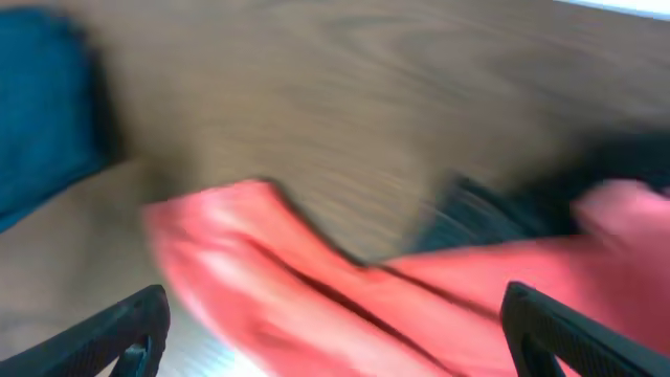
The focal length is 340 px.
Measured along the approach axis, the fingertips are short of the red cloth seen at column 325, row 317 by seventeen centimetres.
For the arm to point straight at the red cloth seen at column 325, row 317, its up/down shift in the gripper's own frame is eighteen centimetres down.
